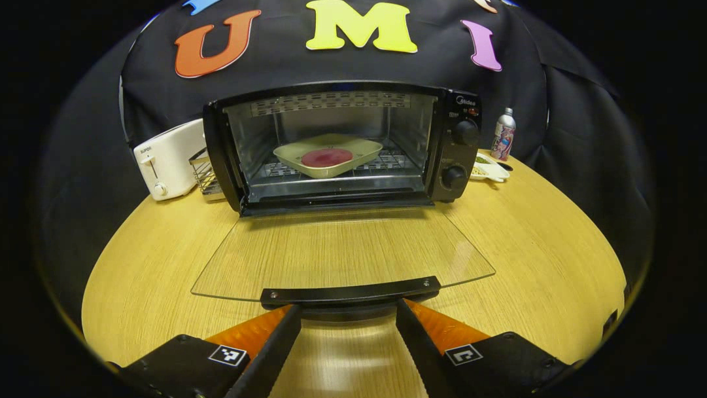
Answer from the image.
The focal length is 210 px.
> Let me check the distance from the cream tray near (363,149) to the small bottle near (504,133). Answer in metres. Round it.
0.43 m
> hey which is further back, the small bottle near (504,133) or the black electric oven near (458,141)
The small bottle
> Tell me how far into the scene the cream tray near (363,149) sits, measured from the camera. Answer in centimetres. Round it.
32 cm
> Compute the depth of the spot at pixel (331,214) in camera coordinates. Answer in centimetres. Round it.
29 cm
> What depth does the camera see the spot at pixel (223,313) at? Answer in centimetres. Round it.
15 cm
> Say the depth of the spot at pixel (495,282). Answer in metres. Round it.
0.18 m
